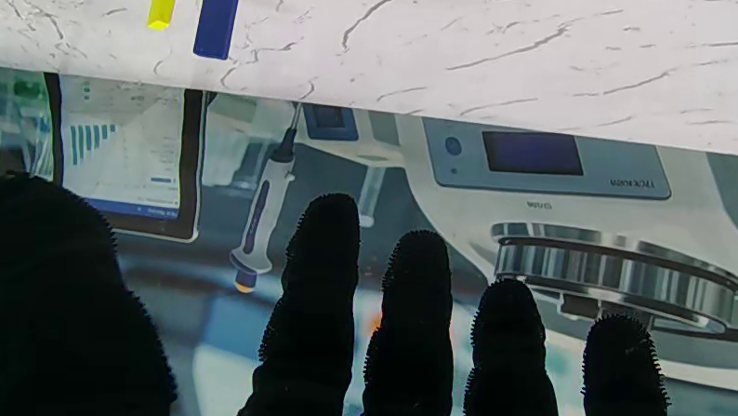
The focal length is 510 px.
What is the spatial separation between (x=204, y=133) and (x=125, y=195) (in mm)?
184

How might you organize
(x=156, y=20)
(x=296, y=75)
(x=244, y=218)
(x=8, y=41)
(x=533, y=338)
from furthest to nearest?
(x=244, y=218)
(x=8, y=41)
(x=296, y=75)
(x=156, y=20)
(x=533, y=338)

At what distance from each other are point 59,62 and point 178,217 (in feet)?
0.928

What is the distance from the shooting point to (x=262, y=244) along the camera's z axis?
82.3cm

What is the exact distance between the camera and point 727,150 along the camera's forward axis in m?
0.433

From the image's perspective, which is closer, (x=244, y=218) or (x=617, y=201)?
(x=617, y=201)

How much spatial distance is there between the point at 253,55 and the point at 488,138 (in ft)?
1.226

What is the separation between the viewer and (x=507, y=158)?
708 mm

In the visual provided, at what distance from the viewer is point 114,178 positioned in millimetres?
934

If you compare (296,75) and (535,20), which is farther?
(296,75)

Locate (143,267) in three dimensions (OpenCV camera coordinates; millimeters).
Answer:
(-381, 102, 893)

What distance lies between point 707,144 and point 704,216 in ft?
0.741

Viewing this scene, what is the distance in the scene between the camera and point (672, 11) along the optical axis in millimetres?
222

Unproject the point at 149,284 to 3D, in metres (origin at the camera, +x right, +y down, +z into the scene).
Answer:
(-0.369, 0.129, 0.884)

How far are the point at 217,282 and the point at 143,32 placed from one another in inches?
18.36

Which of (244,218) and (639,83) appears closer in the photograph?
(639,83)

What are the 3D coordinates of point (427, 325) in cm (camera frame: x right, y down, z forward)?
(1.4, 2.7, 11.8)

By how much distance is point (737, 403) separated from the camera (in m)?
0.575

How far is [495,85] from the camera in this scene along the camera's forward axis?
39.5 centimetres

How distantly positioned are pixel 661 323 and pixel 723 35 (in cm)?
49.0

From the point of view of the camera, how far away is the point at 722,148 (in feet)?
1.408

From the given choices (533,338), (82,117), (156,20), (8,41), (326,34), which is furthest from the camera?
(82,117)

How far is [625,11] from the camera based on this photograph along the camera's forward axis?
0.232 metres
